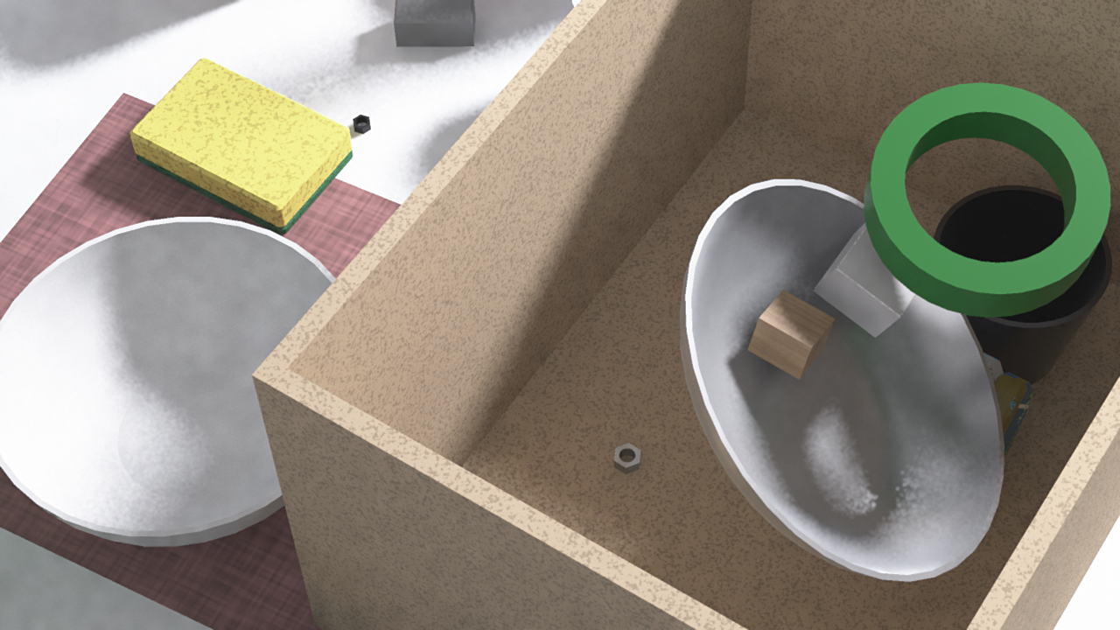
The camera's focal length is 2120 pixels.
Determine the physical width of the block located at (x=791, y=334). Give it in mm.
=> Best guess: 31 mm.
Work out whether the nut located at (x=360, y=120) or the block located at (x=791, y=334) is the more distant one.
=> The nut is further away.
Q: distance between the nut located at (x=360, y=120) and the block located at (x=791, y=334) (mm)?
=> Around 361 mm, point to point.
